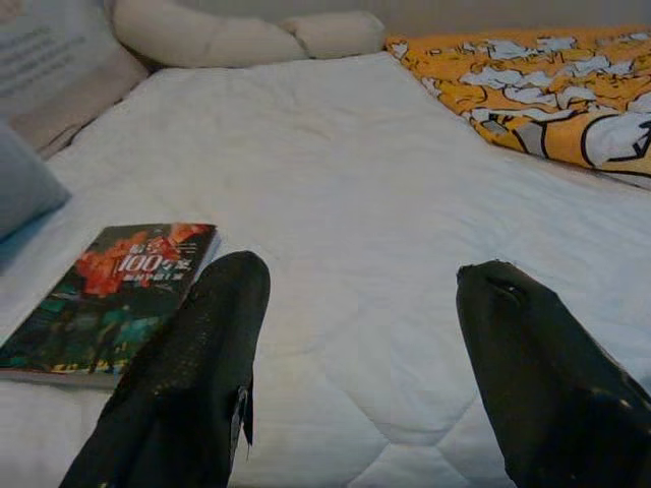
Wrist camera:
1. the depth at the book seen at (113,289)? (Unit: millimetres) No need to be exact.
Estimated at 403mm.
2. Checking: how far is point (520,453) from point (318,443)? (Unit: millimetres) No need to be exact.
About 253mm.
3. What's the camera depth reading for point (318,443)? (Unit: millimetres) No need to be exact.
Close to 298mm.
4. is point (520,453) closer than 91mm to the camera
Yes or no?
yes
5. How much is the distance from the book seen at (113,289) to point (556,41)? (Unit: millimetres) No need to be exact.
Roughly 1330mm.
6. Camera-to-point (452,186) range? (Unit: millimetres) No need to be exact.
Around 550mm.
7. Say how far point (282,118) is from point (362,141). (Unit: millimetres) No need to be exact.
About 196mm apart.
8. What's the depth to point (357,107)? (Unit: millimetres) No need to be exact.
Its depth is about 818mm.
